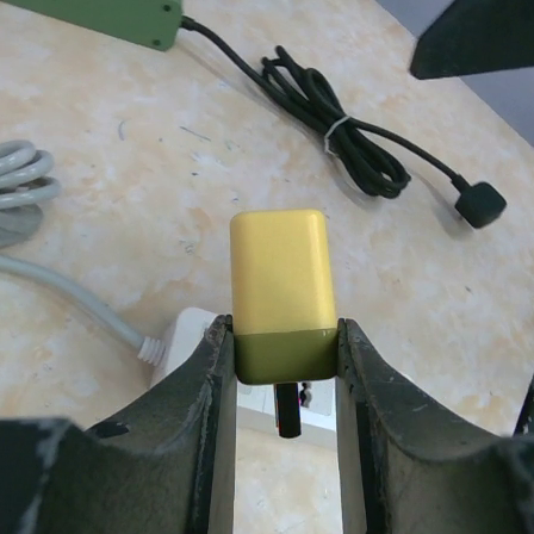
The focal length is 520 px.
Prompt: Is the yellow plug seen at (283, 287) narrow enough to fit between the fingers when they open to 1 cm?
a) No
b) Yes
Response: a)

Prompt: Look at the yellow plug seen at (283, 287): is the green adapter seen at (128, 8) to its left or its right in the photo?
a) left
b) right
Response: a)

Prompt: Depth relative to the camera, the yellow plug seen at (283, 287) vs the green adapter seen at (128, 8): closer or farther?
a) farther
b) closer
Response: b)

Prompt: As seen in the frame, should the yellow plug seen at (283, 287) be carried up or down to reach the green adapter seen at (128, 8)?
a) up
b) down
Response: a)

